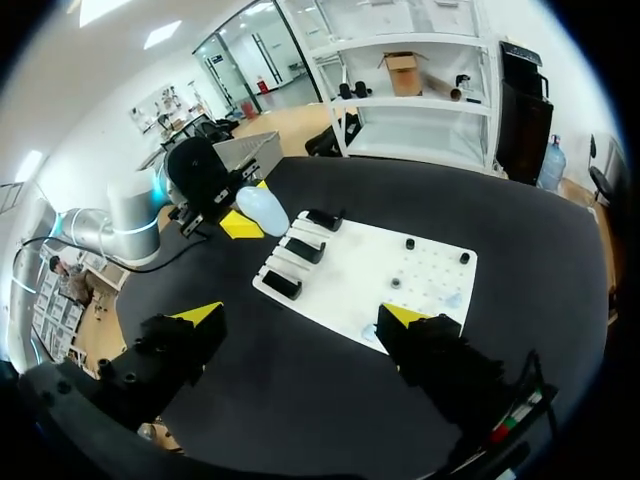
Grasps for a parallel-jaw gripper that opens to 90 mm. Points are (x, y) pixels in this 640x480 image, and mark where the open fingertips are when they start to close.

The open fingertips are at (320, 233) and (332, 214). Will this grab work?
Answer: Yes

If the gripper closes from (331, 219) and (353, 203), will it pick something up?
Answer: No

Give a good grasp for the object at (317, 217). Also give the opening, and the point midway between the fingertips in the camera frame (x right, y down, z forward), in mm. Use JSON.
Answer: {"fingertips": [[317, 237], [333, 210]], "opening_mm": 57, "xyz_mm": [29, -15, 335]}

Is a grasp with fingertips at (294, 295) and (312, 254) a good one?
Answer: No

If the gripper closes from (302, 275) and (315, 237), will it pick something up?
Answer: Yes

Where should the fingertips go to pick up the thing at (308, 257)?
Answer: [[301, 267], [315, 243]]

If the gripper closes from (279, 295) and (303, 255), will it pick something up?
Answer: No

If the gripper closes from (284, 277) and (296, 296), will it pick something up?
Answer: No

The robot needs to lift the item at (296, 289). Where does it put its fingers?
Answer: [[279, 302], [295, 277]]

